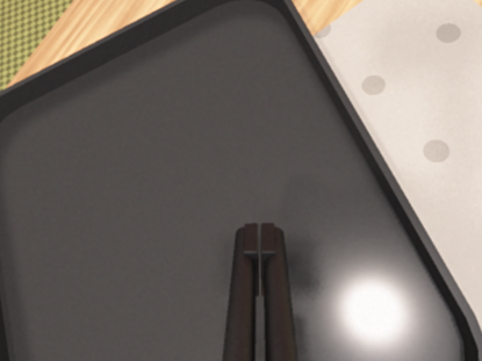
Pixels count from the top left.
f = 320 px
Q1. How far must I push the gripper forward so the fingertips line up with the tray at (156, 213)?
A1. 2.7 inches.

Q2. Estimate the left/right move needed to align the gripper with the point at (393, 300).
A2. 2.8 inches right.

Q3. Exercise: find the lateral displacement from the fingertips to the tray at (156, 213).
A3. 2.7 inches left.

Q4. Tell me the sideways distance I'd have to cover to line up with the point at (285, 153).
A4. 0.6 inches right.

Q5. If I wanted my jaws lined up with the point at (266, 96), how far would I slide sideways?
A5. 0.2 inches right.

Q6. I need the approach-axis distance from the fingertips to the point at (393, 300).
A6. 0.4 inches.

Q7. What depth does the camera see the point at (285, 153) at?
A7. 8.0 inches.

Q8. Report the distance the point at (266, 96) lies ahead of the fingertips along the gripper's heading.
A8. 4.5 inches.

